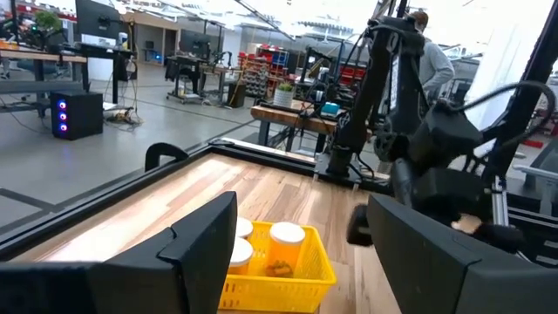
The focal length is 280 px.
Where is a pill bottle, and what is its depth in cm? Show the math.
Pixel: (288, 235)
Endpoints: (270, 248), (299, 251)
Span in pixels = sqrt((299 - 270)^2 + (251 - 248)^2) = 29 px
Physical span ≈ 3.8 cm
Distance from the camera = focal length * physical span / span in pixels = 280 * 3.8 / 29 = 36.7 cm
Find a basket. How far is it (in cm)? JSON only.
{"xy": [255, 292], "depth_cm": 30.5}
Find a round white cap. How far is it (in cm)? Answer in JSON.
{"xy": [245, 228], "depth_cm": 36.5}
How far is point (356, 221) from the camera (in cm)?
33.8
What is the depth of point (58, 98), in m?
2.903
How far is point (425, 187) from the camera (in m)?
0.323
